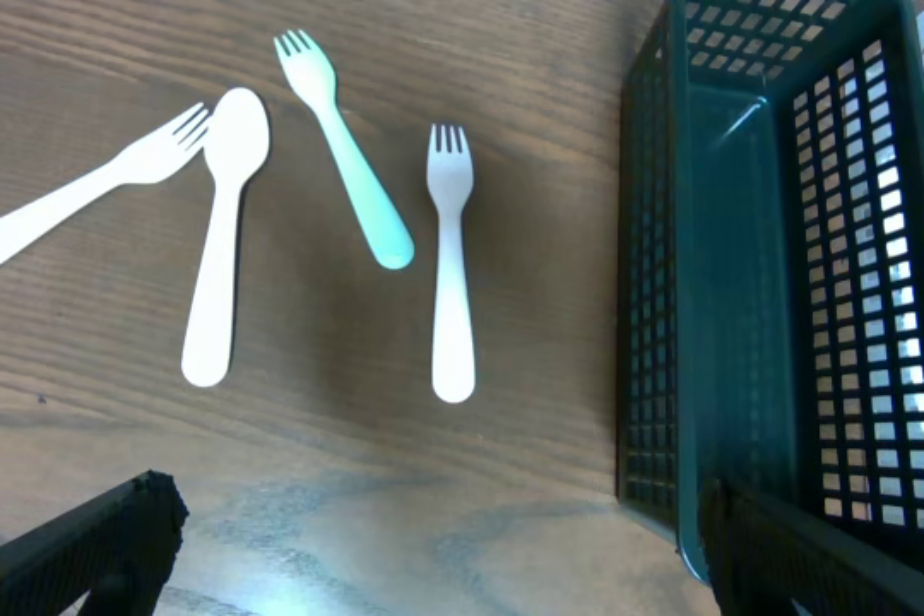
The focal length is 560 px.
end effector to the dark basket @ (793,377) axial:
19.1 cm
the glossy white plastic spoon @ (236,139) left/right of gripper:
Left
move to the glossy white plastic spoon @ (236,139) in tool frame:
10.8 cm left, 2.2 cm up, 24.3 cm forward
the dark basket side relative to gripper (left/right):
Right
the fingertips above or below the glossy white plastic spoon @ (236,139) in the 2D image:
Below
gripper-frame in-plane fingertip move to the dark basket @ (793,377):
20.3 cm right, 9.9 cm down
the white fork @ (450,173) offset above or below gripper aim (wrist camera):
0.2 cm up
